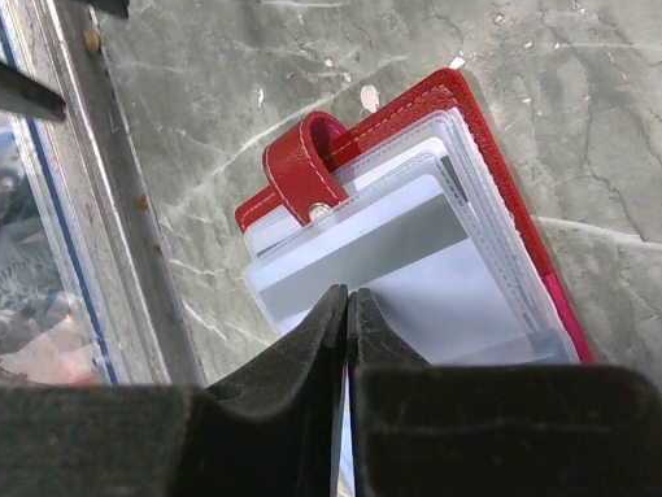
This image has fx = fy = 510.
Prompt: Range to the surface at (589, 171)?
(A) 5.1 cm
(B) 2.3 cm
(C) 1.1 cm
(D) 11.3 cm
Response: D

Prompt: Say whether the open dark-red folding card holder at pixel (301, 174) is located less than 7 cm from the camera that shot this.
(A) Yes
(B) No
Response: B

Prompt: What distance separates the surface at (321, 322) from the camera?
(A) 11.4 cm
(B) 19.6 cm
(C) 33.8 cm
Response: A

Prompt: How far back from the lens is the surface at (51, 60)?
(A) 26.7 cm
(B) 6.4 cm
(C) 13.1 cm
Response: A

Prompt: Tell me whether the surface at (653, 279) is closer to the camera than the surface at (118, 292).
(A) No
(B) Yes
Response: B

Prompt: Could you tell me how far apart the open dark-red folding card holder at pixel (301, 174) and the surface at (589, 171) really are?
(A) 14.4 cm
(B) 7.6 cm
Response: B

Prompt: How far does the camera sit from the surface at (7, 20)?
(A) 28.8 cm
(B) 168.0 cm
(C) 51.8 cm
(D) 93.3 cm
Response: A

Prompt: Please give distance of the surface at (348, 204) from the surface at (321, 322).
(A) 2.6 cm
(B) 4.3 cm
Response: B

